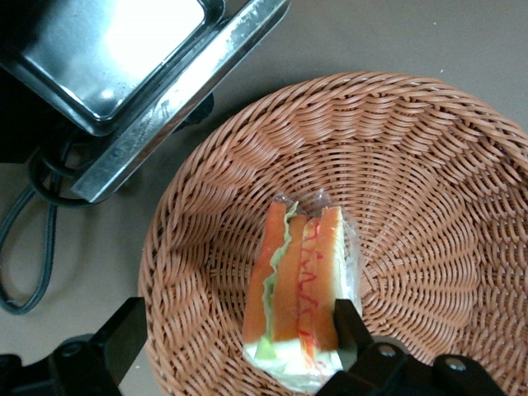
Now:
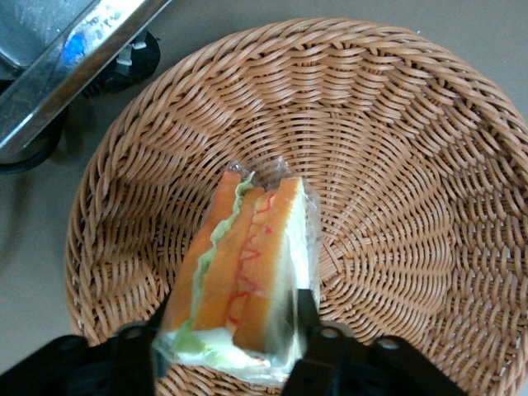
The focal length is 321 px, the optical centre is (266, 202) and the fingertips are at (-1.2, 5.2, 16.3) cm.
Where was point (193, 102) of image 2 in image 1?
[248, 145]
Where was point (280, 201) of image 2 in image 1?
[325, 229]
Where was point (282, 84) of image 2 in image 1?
[323, 125]
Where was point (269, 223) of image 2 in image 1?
[319, 249]
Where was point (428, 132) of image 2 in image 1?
[454, 163]
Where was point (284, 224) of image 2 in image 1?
[332, 250]
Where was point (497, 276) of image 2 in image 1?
[521, 293]
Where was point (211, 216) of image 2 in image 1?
[266, 243]
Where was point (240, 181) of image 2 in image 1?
[286, 211]
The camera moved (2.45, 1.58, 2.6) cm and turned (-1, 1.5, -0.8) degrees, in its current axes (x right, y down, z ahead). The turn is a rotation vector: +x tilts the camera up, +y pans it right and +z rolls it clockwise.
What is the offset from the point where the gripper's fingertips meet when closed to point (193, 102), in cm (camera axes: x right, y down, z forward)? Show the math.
Match in image 1: (248, 145)
Lens distortion: small
With the camera's turn undone = (248, 145) rotated by (1, -1.5, 0.8) degrees = (240, 139)
Shift in x = 240 - 193 = 47 px
Pixels from centre = 240 - 266 = -26 px
Depth = (focal length * move right - pixels from centre * move ahead) / shift = (321 * 2.45 - (-26) * 2.6) / 47 = (786.45 - (-67.6)) / 47 = 854.05 / 47 = 18.2 cm
Right of the camera = (x - centre x) * depth / focal length = (193 - 266) * 18.2 / 321 = -4.1 cm
Down from the camera = (y - centre y) * depth / focal length = (102 - 202) * 18.2 / 321 = -5.7 cm
Offset = (right, down, depth) - fingertips = (-4.1, -5.7, 18.2) - (-1.2, 5.2, 16.3) = (-2.9, -10.9, 1.9) cm
Between the fingers? no
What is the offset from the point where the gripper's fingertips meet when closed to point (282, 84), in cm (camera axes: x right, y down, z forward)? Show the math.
Match in image 1: (323, 125)
Lens distortion: small
With the camera's turn undone = (323, 125) rotated by (1, -1.5, 0.8) degrees = (316, 120)
Shift in y = 120 - 84 = 36 px
Pixels from centre = 120 - 202 = -82 px
Depth = (focal length * move down - pixels from centre * move ahead) / shift = (321 * 1.58 - (-82) * 2.6) / 36 = (507.18 - (-213.2)) / 36 = 720.38 / 36 = 20.0 cm
Right of the camera = (x - centre x) * depth / focal length = (282 - 266) * 20.0 / 321 = 1.0 cm
Down from the camera = (y - centre y) * depth / focal length = (84 - 202) * 20.0 / 321 = -7.4 cm
Offset = (right, down, depth) - fingertips = (1.0, -7.4, 20.0) - (-1.2, 5.2, 16.3) = (2.2, -12.6, 3.7) cm
Between the fingers? no
